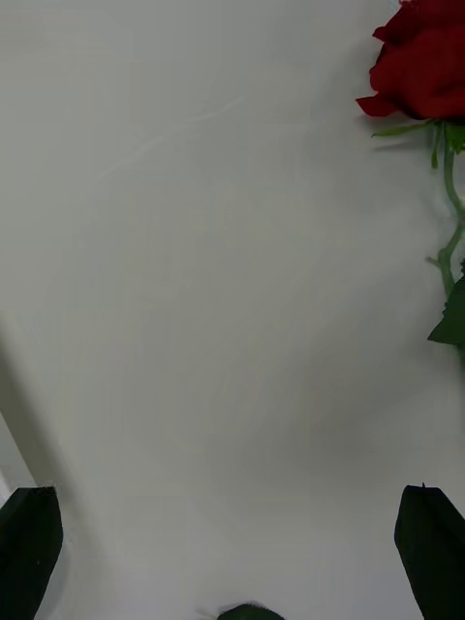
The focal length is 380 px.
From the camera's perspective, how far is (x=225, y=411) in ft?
0.889

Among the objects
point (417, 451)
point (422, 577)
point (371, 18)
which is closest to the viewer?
point (422, 577)

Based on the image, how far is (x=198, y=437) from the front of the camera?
0.275 m

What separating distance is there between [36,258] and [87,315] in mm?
50

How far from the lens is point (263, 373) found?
26.5 cm

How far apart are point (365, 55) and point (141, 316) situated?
8.38 inches

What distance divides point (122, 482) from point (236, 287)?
17.1 cm

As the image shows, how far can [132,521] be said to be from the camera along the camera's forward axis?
0.290 m

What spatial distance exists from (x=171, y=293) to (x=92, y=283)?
0.175ft

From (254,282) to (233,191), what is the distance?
0.060 metres

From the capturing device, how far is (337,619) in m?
0.309

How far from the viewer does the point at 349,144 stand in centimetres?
23.5

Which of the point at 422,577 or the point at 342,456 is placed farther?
the point at 342,456

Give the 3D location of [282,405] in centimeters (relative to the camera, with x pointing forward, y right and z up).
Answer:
(27.0, 3.7, -6.8)

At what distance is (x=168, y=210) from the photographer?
24.3 cm

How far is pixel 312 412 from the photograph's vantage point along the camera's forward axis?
27.1 cm

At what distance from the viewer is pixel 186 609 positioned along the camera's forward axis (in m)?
0.307

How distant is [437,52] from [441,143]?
0.234 feet

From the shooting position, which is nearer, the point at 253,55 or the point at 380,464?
the point at 253,55

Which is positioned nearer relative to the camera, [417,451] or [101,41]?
[101,41]

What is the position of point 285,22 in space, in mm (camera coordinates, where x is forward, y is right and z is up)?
(221, 32, 169)

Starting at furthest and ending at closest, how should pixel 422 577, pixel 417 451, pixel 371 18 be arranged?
pixel 417 451 → pixel 371 18 → pixel 422 577

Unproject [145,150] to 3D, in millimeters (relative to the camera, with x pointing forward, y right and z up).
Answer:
(236, -53, 100)
